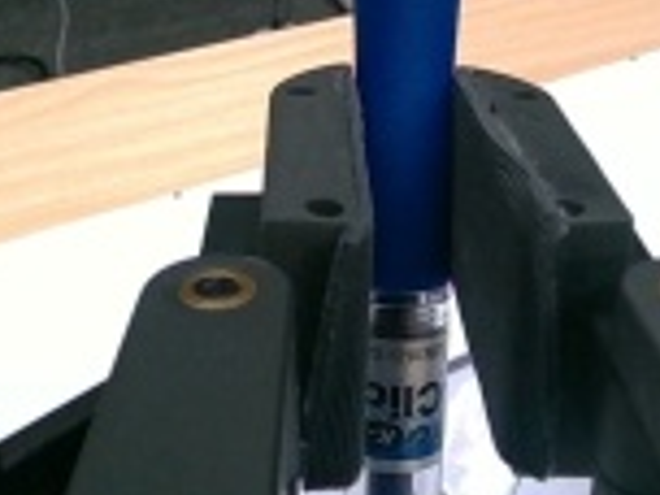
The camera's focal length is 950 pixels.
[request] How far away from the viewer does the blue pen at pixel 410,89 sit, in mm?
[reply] 102 millimeters
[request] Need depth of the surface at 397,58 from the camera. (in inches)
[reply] 4.0 inches
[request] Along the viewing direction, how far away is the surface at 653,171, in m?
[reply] 0.338 meters
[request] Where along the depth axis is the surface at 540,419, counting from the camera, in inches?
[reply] 3.3 inches
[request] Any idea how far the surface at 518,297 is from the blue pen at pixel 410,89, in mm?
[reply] 30 millimeters
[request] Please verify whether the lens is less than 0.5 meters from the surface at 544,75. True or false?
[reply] True
